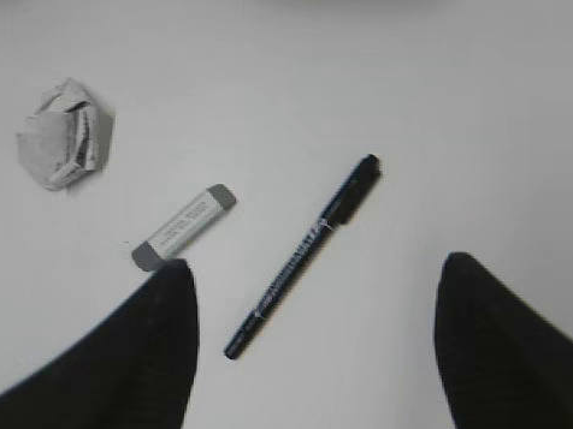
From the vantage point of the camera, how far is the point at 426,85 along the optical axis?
34.8 cm

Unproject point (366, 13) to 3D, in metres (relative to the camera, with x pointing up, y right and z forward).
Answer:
(0.126, 0.050, 0.361)

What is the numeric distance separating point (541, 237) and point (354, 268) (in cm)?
10.6

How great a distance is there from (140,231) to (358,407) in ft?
0.516

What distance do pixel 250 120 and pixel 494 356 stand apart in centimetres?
28.3

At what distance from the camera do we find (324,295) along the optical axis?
332mm

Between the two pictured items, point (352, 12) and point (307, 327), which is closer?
point (307, 327)

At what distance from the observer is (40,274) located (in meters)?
0.353

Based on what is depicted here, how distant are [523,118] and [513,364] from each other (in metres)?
0.289

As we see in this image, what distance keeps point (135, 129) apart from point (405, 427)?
229 millimetres

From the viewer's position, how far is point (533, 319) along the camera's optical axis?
0.091 m

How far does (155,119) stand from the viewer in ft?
1.190

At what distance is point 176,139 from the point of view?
0.359 meters

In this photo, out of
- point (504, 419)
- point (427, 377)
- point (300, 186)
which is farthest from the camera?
point (300, 186)

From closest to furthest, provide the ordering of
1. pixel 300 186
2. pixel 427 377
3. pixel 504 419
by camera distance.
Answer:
pixel 504 419 → pixel 427 377 → pixel 300 186

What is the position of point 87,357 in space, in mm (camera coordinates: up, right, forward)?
(-20, -27, 85)

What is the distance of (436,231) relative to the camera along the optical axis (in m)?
0.331

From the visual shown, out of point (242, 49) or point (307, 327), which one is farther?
point (242, 49)

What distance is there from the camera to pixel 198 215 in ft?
1.108

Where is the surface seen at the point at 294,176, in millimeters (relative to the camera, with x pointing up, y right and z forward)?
(23, 5, 346)

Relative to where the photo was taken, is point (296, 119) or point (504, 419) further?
point (296, 119)

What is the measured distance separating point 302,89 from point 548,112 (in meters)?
0.146

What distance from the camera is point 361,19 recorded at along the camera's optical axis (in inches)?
14.19
